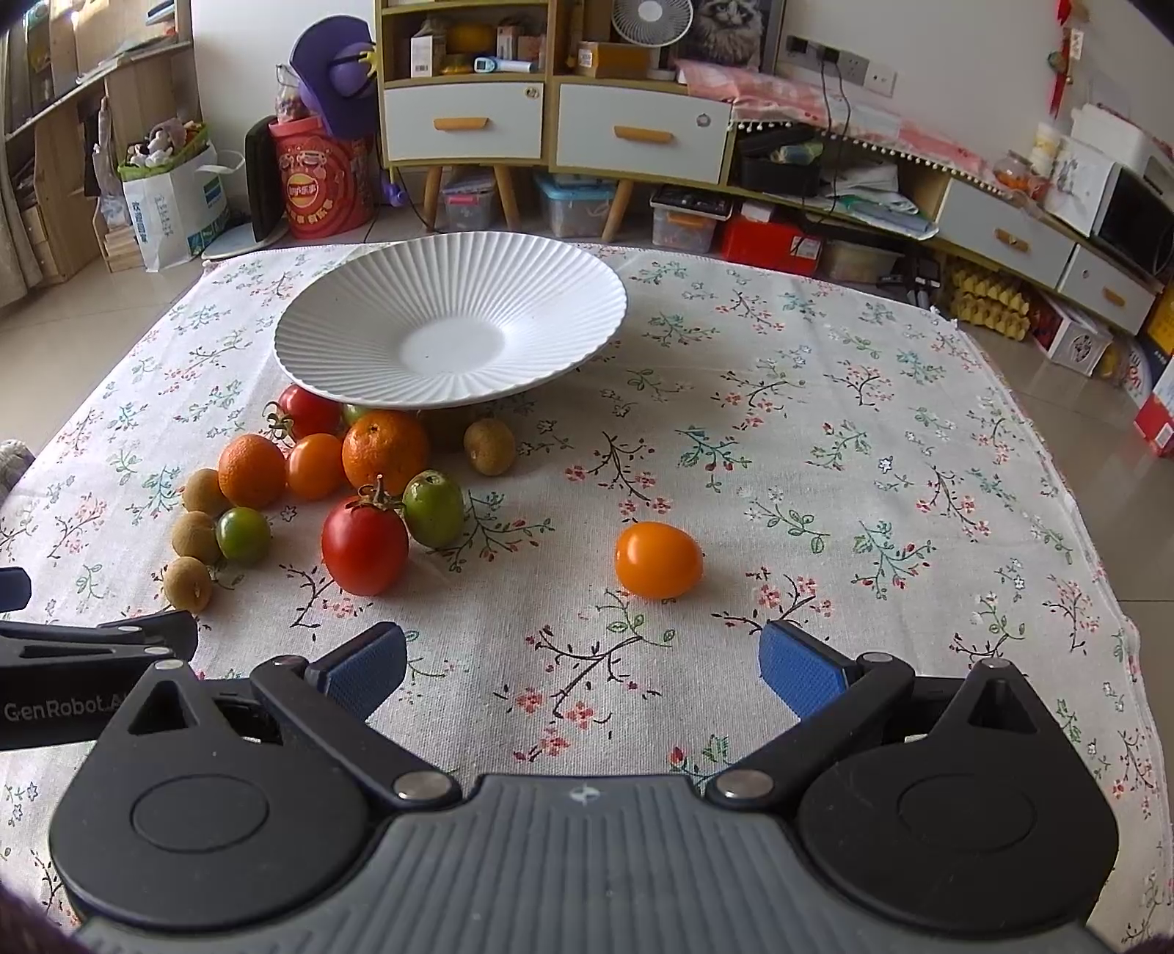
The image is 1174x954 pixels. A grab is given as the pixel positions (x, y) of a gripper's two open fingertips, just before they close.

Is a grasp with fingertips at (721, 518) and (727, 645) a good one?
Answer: No

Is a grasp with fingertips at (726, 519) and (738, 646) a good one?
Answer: No

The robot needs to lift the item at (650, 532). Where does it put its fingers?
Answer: [[565, 551], [745, 591]]

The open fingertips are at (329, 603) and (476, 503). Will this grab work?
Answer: Yes

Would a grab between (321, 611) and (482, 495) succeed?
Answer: Yes

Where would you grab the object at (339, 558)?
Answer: [[313, 581], [481, 503]]

